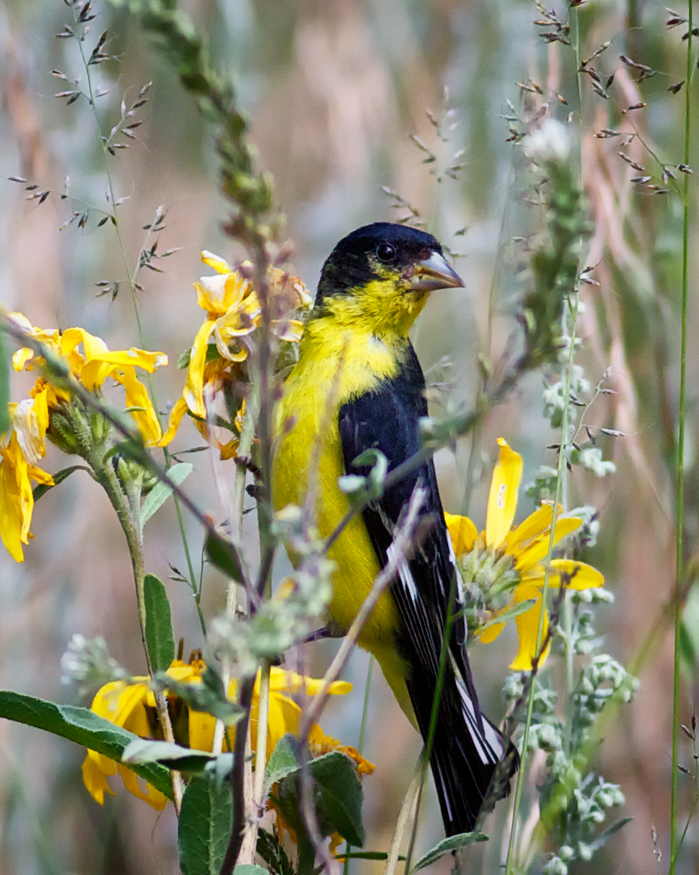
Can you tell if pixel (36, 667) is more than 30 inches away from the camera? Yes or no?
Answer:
No
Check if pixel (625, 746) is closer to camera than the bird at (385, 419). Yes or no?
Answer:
No
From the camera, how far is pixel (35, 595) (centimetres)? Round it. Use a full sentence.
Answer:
Pixel (35, 595) is at a depth of 37 centimetres.
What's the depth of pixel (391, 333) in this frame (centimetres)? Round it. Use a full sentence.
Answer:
Relative to the camera, pixel (391, 333) sits at a depth of 31 centimetres.
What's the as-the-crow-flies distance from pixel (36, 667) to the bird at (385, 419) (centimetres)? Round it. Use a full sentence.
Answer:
The direct distance between pixel (36, 667) and the bird at (385, 419) works out to 14 centimetres.
